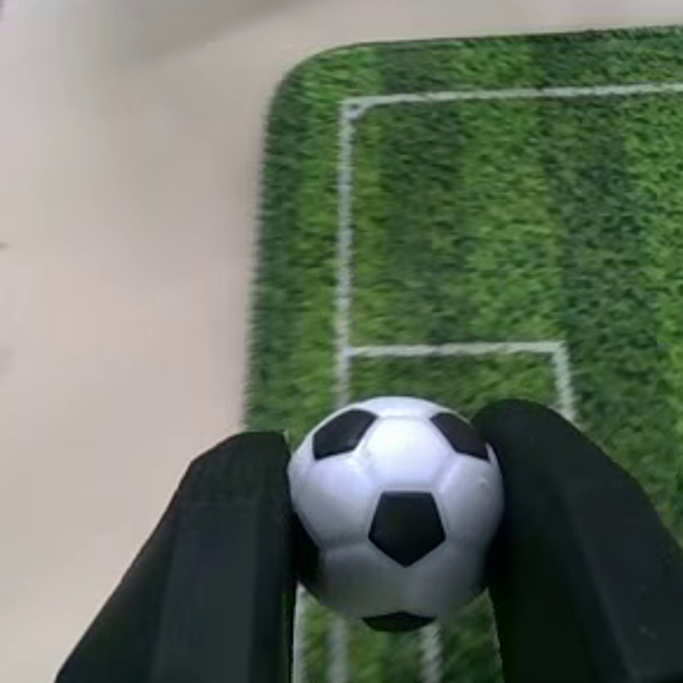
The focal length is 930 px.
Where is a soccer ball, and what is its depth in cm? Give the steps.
Location: (400, 510)
Edge pixels: (382, 397), (419, 627)
Size in the image = sqrt((419 - 382)^2 + (627 - 397)^2) = 233 px
Real size ≈ 2.2 cm
Depth = focal length * real size / size in the image = 930 * 2.2 / 233 = 8.8 cm
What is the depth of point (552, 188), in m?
0.147
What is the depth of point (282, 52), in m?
0.169
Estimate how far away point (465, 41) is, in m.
0.166
